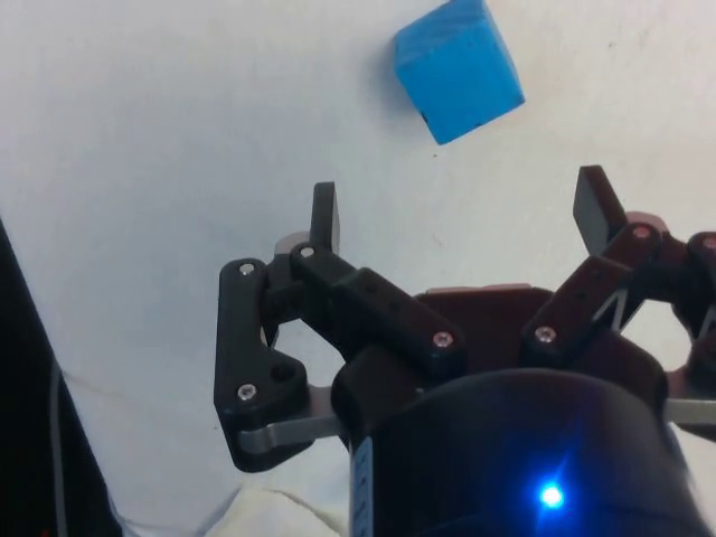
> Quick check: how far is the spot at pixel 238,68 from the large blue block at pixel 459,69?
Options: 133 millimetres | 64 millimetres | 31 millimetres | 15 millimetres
133 millimetres
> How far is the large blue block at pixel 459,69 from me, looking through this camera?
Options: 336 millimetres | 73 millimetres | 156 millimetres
336 millimetres
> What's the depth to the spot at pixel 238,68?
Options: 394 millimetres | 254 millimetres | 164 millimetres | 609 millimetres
394 millimetres
